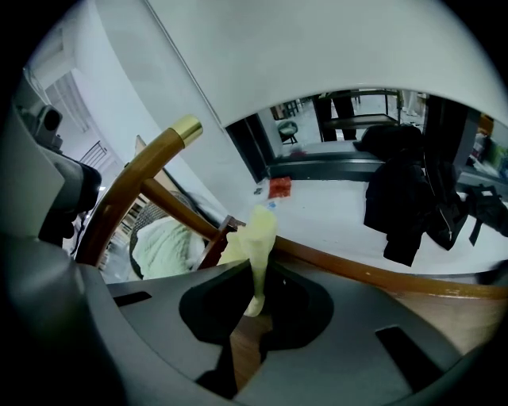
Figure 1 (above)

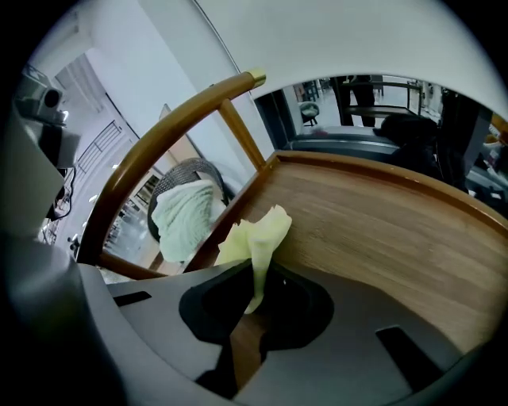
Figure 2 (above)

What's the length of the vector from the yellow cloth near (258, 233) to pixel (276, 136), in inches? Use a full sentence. The segment joining the yellow cloth near (258, 233) and pixel (276, 136) has a length of 25 inches.
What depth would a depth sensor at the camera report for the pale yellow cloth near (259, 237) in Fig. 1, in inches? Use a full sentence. The camera is separated from the pale yellow cloth near (259, 237) in Fig. 1 by 4 inches.
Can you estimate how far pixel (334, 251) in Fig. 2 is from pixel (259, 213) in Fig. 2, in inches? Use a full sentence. Measured point to point, pixel (259, 213) in Fig. 2 and pixel (334, 251) in Fig. 2 are 4 inches apart.
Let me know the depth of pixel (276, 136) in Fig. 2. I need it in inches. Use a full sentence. In camera coordinates, pixel (276, 136) in Fig. 2 has a depth of 24 inches.
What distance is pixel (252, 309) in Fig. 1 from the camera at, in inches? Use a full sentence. Along the camera's viewing axis, pixel (252, 309) in Fig. 1 is 4 inches out.
